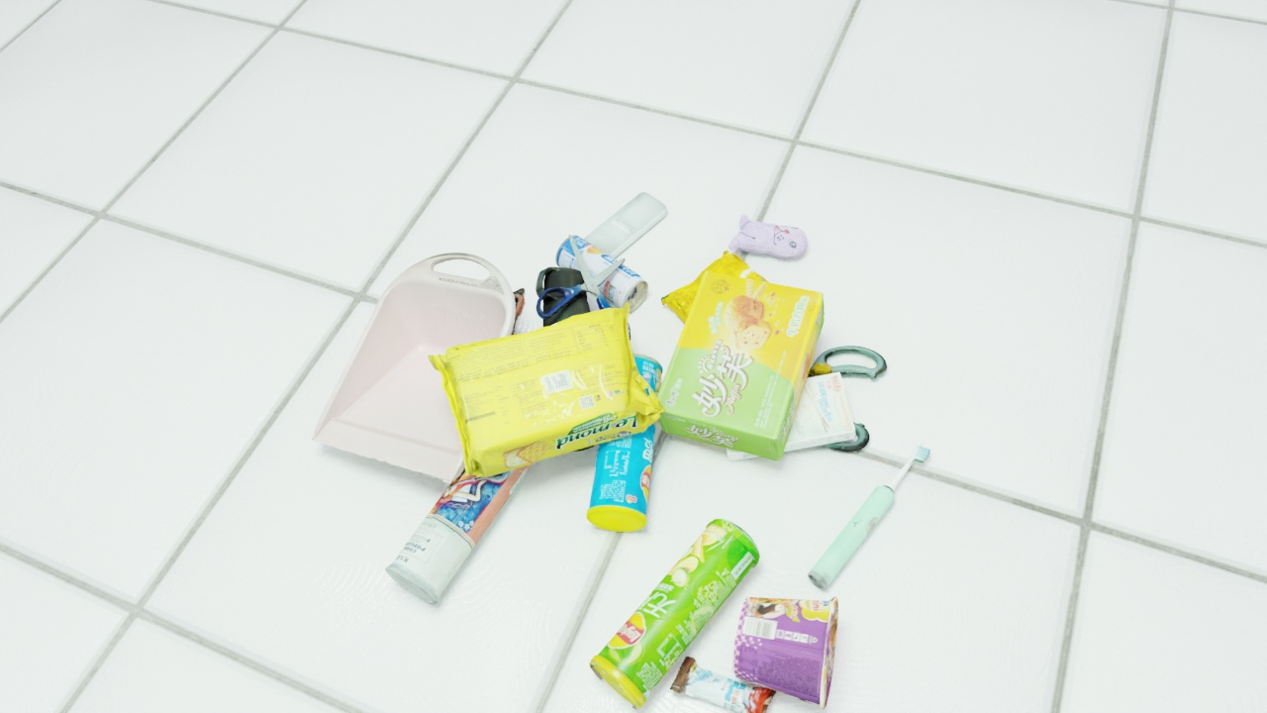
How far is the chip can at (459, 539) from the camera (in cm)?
107.9
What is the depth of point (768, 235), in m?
1.277
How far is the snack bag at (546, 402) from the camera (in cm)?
105.7
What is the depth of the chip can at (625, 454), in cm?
110.8
